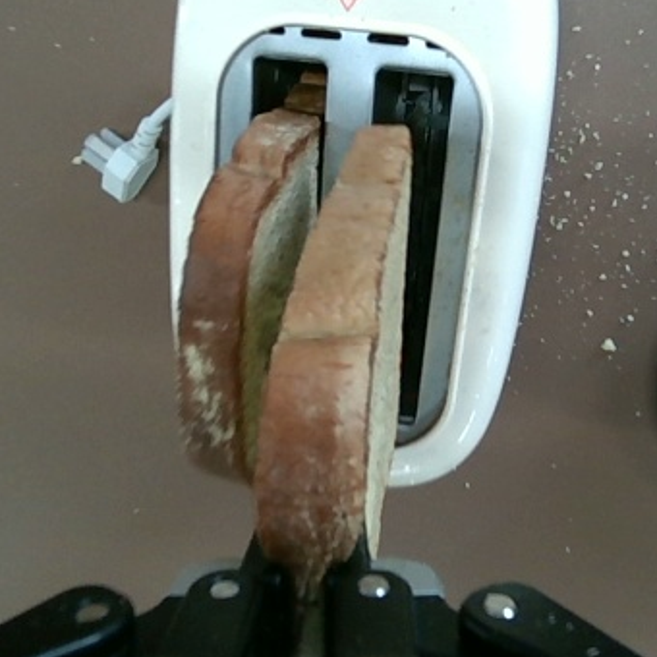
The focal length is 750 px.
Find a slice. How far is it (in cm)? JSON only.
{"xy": [254, 219], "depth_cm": 19.7}
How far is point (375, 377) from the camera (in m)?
0.139
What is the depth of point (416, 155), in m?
0.256
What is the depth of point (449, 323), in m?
0.262
